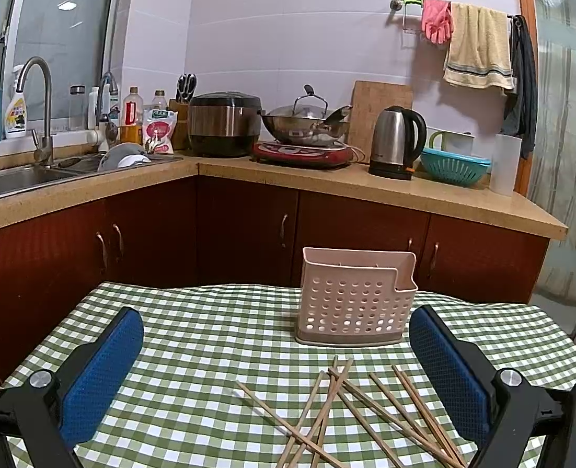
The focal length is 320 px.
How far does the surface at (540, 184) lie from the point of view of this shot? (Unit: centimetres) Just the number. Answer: 126.1
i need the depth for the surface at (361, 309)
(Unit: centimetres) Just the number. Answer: 47.9
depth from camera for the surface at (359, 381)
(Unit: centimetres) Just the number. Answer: 42.3
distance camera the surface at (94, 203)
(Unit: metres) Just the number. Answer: 0.657
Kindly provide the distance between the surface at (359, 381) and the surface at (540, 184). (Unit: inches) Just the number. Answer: 59.9
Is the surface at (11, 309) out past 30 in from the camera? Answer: no
